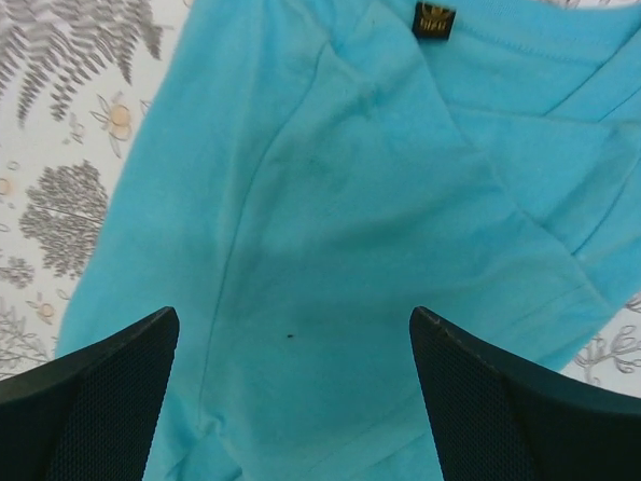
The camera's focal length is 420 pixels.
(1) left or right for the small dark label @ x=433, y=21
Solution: right
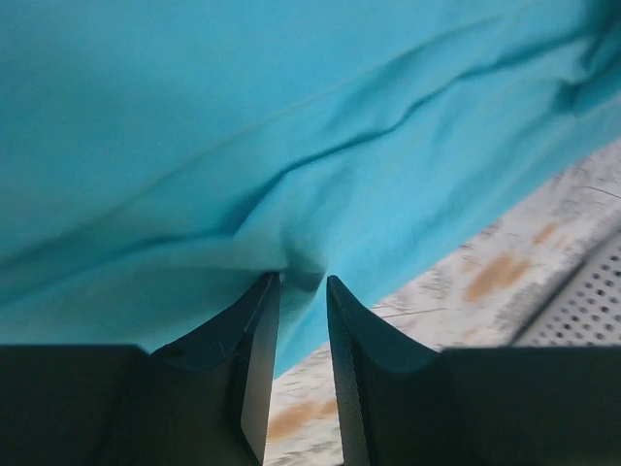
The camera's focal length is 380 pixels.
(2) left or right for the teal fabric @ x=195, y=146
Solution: left
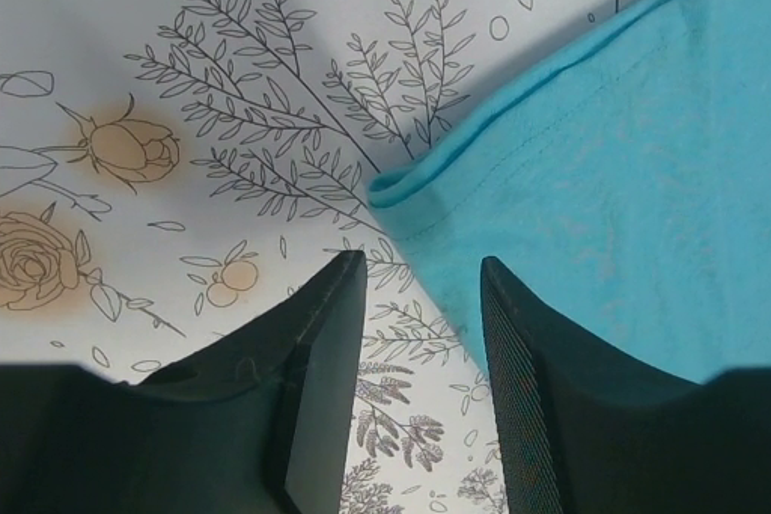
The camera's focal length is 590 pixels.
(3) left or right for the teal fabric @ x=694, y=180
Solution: right
